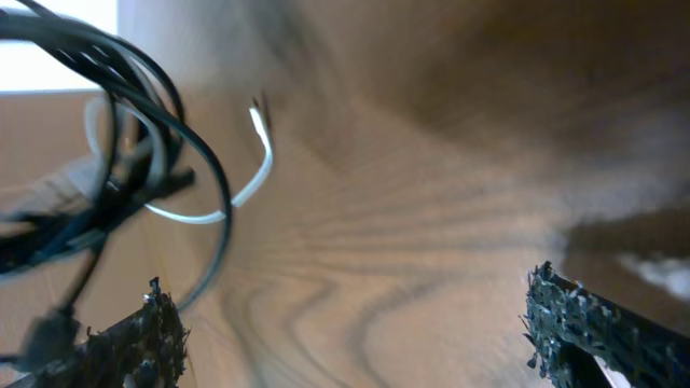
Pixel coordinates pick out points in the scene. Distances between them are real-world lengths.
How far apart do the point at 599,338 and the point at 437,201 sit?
7.0 centimetres

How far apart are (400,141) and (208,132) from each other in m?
0.25

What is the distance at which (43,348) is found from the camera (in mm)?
125

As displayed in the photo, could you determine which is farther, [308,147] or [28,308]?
[28,308]

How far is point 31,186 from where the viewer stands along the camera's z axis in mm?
744

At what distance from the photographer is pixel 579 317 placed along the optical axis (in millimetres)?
75

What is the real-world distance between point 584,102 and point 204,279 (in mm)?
508

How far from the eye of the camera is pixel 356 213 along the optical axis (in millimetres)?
176

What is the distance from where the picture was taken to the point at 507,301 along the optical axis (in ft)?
0.39

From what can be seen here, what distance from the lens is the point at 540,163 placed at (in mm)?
100

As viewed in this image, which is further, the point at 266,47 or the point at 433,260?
the point at 266,47

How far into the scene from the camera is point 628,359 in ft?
0.21

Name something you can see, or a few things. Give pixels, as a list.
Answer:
- white strand (252,188)

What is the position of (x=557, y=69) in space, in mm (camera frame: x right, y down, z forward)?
(57, -32, 91)

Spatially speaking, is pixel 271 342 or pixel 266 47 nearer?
pixel 266 47

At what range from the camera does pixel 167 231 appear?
67.0 centimetres

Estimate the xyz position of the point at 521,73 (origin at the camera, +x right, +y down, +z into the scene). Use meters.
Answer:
(0.051, -0.034, 0.098)

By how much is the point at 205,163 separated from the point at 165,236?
420 mm
